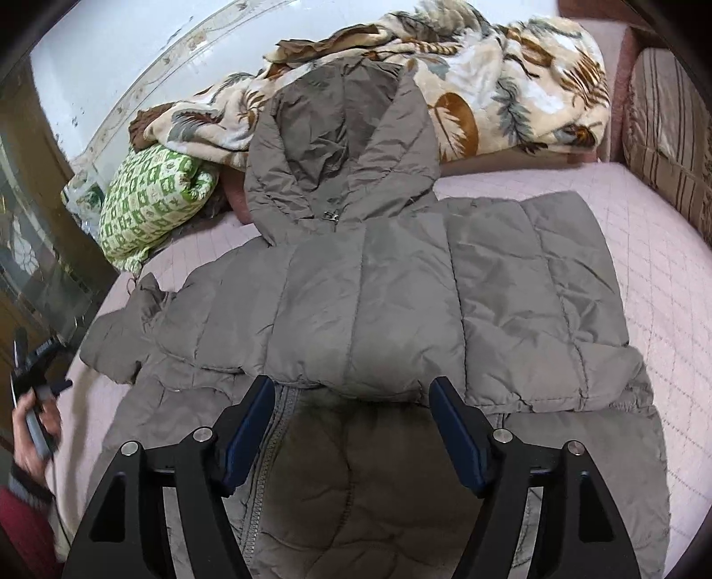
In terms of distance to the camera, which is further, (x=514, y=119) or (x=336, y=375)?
(x=514, y=119)

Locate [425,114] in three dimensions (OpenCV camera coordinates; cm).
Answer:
(9.4, -24.7, 27.9)

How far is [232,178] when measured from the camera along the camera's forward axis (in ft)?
1.596

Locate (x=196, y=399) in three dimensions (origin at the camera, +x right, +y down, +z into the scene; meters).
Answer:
(-0.139, 0.082, 0.207)

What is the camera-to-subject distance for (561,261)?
0.485 feet

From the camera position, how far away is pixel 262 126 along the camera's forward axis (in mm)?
305

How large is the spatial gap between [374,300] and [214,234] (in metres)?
0.497

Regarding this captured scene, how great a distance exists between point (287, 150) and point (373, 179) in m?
0.148

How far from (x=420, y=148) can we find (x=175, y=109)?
53.6 cm

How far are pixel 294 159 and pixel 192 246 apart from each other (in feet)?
1.072

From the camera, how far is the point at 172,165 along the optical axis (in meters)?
0.395

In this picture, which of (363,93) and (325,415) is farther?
(363,93)

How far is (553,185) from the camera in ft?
0.972

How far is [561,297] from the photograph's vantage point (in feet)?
0.450

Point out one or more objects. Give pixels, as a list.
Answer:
- pink bed (658, 267)

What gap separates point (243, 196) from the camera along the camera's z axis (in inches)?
20.03

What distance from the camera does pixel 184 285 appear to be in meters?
0.270

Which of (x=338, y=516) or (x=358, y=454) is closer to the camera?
(x=338, y=516)
